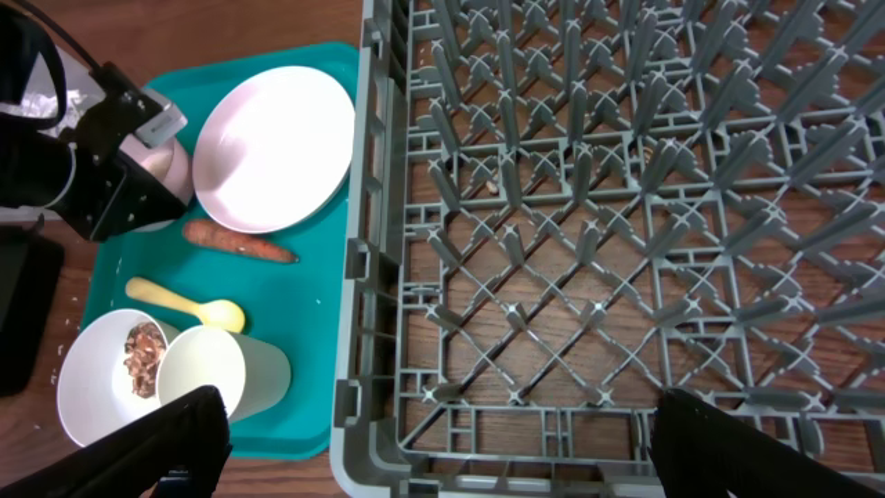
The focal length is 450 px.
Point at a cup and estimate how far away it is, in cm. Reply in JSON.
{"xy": [219, 358], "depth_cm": 33.4}
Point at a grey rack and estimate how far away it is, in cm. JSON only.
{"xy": [616, 233], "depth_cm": 36.2}
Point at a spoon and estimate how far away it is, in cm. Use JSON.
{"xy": [219, 313], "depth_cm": 42.2}
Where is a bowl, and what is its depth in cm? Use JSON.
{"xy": [100, 403], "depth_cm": 41.4}
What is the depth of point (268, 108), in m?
0.49
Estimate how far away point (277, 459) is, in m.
0.39
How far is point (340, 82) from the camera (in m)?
0.48
